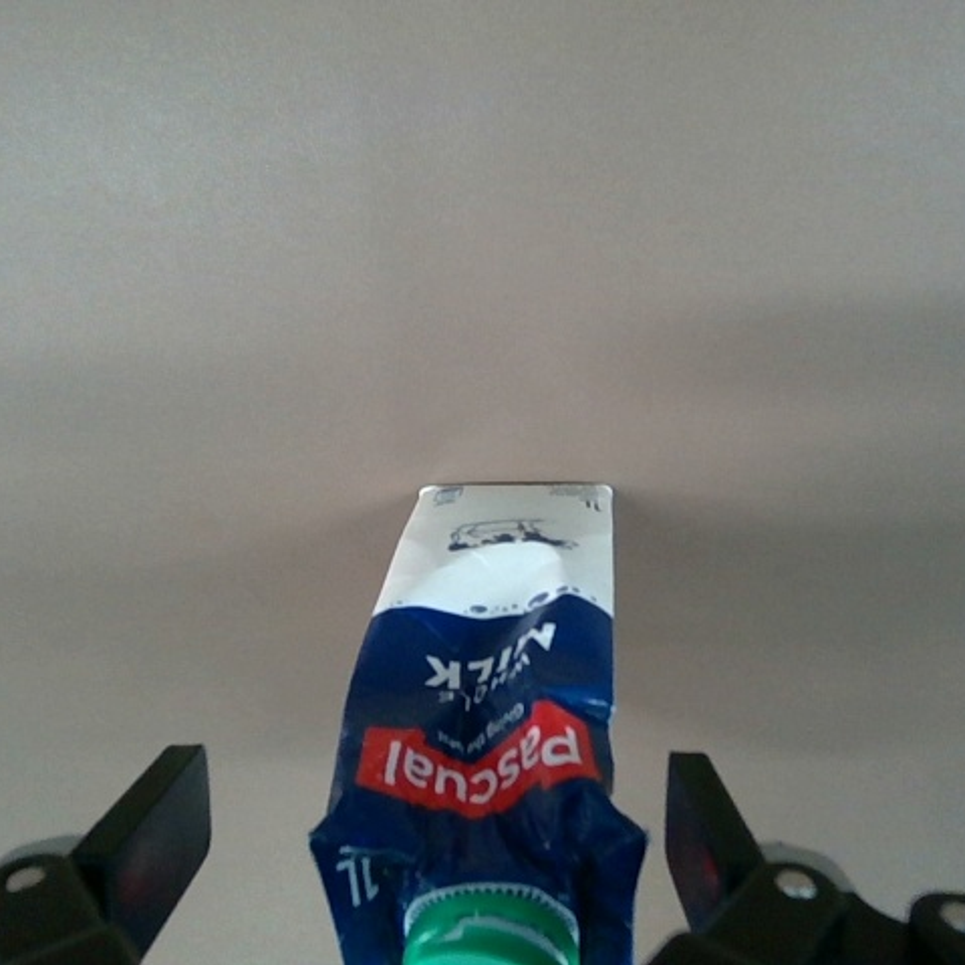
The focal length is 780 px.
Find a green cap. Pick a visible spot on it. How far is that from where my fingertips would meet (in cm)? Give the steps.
Where the fingertips would meet: at (445, 770), depth: about 16.4 cm
Green cap: at (480, 925), depth: about 12.8 cm
Forward = object depth - fingertip depth = 12.8 - 16.4 = -3.6 cm
Right of the fingertips: about 0.8 cm
Down from the fingertips: about 1.3 cm
Straight-line distance = sqrt(forward^2 + right^2 + down^2) = sqrt((-3.6)^2 + 0.8^2 + 1.3^2) = 3.9 cm
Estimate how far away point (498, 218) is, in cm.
27.3
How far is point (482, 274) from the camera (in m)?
0.280
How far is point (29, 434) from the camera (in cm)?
31.6
